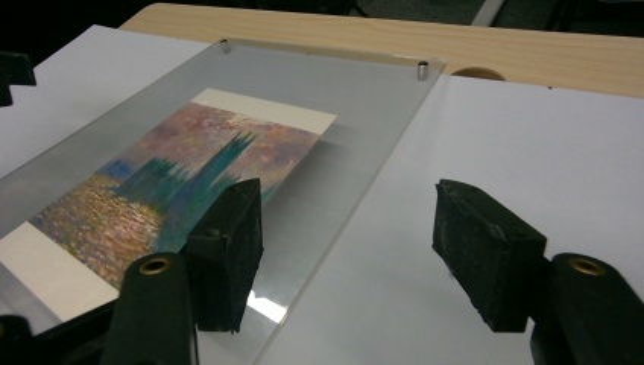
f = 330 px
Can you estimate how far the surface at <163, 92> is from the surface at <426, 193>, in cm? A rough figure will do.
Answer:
29 cm
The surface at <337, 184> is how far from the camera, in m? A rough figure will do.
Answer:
0.23 m
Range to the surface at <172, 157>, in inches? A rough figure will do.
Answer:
9 in
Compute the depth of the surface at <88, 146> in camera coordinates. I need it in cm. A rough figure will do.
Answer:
32 cm
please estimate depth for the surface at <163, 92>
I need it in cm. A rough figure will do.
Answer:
35 cm
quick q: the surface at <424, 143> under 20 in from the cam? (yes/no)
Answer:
Yes
